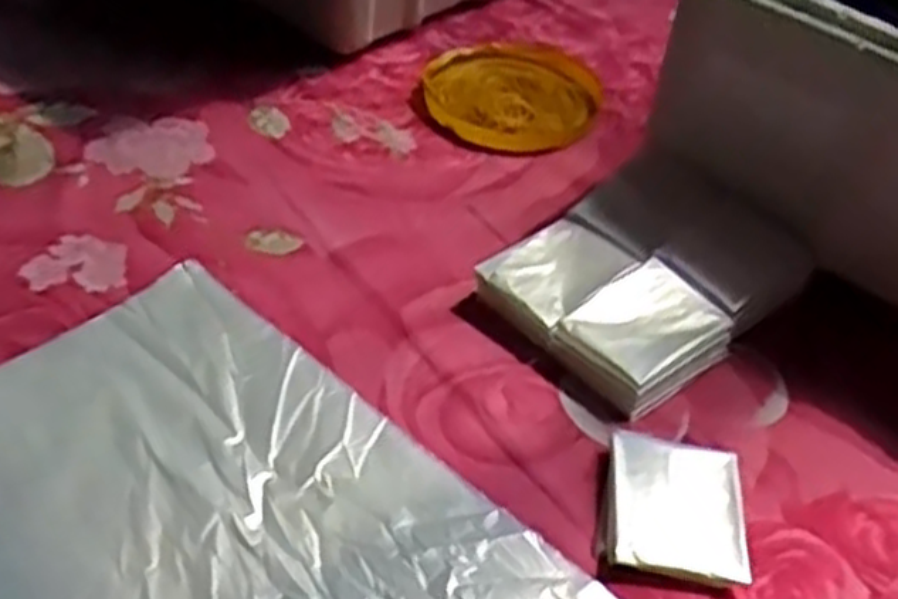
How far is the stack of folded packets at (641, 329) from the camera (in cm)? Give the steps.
Edges: (586, 384), (698, 291)
True size ~ 8.5 cm
Size in the image = sqrt((698 - 586)**2 + (384 - 291)**2) = 146 px
Focal length ~ 1040 px
Depth = focal length * true size / size in the image = 1040 * 8.5 / 146 = 60.5 cm
